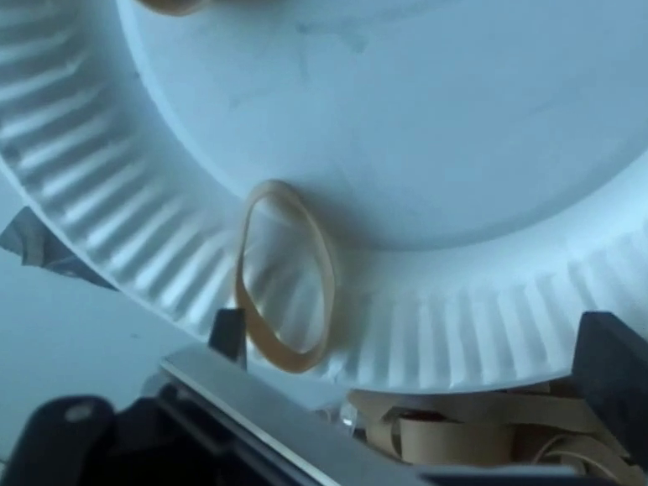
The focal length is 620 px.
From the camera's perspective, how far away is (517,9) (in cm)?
14.3

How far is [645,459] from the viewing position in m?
0.132

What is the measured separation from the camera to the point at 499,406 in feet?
0.685

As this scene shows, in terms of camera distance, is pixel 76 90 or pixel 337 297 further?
pixel 337 297

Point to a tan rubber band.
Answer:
(288, 353)

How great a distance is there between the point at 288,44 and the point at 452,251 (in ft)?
0.251

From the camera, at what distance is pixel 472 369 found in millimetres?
183

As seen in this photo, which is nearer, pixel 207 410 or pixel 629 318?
pixel 207 410

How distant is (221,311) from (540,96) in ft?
0.309

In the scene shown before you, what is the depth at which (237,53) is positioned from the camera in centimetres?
15.4

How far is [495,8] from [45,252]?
158 millimetres

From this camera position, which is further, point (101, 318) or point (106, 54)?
point (101, 318)

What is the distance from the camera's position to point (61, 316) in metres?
0.227

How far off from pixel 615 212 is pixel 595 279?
0.019 metres

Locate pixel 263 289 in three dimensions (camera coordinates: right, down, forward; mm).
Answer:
(-18, 14, 183)

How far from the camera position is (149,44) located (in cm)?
15.5

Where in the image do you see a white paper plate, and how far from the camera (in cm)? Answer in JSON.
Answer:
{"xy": [469, 331], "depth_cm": 18.2}

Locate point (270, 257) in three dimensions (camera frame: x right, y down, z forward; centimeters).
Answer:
(-1.6, 0.4, 18.3)

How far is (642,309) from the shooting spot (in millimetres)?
169
